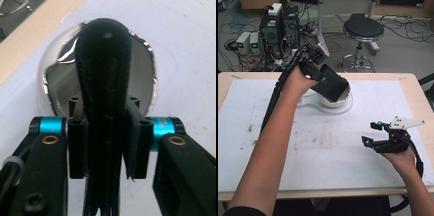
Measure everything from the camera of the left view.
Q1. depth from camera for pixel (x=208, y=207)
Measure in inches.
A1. 1.9 inches

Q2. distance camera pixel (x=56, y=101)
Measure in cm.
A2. 18.3 centimeters

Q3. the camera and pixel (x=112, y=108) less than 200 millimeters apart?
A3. Yep

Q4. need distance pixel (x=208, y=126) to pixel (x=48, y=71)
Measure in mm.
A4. 231 millimeters

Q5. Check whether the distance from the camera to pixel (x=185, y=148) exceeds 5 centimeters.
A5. Yep

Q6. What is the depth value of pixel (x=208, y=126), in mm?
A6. 288 millimeters

